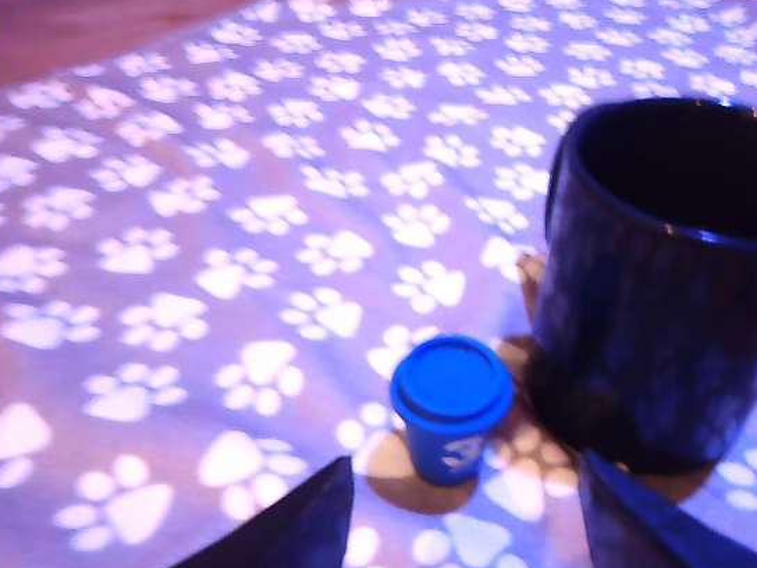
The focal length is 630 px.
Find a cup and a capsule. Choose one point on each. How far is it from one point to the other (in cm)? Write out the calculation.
Cup: pixel (692, 287), depth ≈ 15.7 cm
Capsule: pixel (451, 407), depth ≈ 17.3 cm
Offset across the image ≈ 6.7 cm
Depth offset = 17.3 − 15.7 = 1.6 cm
Straight-line distance = √(offset across the image² + depth offset²) = √(6.7² + 1.6²) = 6.9 cm
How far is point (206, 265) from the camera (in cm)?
27.8
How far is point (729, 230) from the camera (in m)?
0.221
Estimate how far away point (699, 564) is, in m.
0.082
